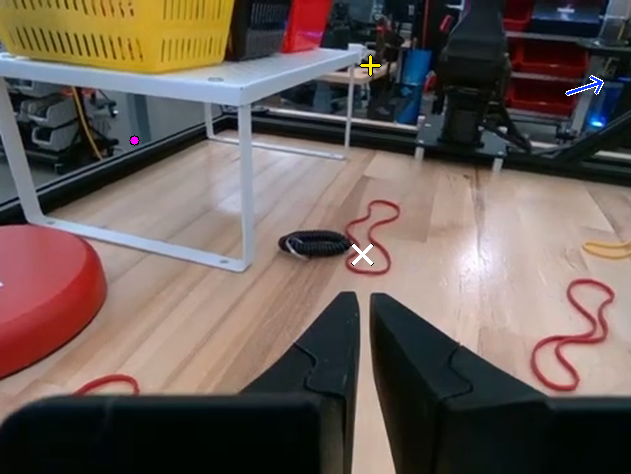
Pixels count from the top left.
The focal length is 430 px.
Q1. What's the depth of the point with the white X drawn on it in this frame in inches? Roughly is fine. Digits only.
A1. 14

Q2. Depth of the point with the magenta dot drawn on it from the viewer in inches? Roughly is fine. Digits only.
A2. 109

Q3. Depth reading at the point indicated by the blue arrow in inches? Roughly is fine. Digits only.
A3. 126

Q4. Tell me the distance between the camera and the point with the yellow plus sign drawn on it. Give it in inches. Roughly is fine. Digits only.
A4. 82

